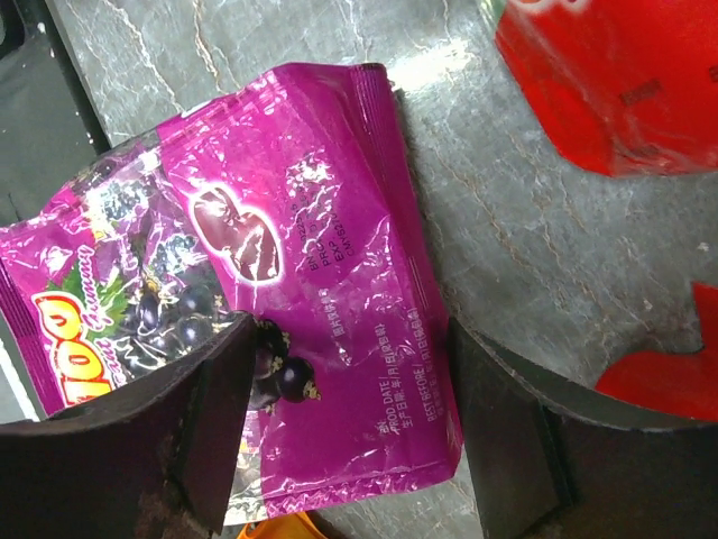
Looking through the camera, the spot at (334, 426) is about 13.8 centimetres away.
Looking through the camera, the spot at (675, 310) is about 15.4 centimetres away.
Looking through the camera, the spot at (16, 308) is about 17.9 centimetres away.
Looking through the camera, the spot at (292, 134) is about 12.5 centimetres away.
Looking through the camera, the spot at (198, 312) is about 15.3 centimetres away.
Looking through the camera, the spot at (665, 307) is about 15.5 centimetres away.
